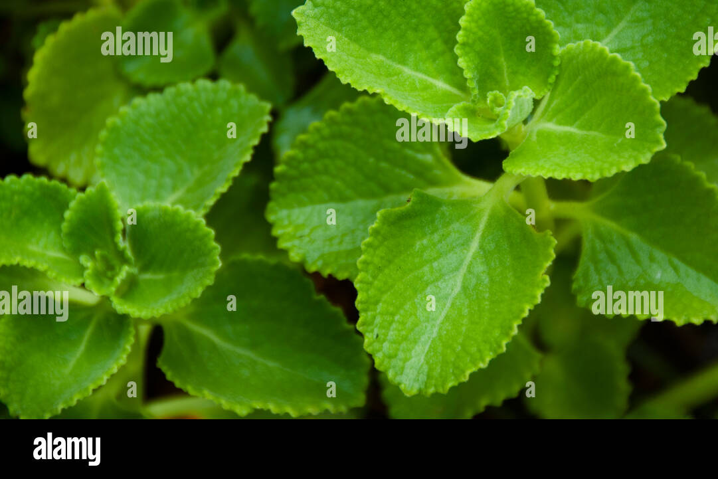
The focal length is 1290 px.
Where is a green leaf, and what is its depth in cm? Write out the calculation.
Location: (351, 184)
Edges: (275, 236), (431, 142)
Size in pixels = √((431 − 275)² + (236 − 142)²) = 182 px
Physical size ≈ 4.7 cm
Distance = focal length × physical size ÷ size in pixels = 1290 × 4.7 ÷ 182 = 33.3 cm
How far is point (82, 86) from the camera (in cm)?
39.1
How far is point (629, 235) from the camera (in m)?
0.32
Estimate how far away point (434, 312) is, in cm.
30.1
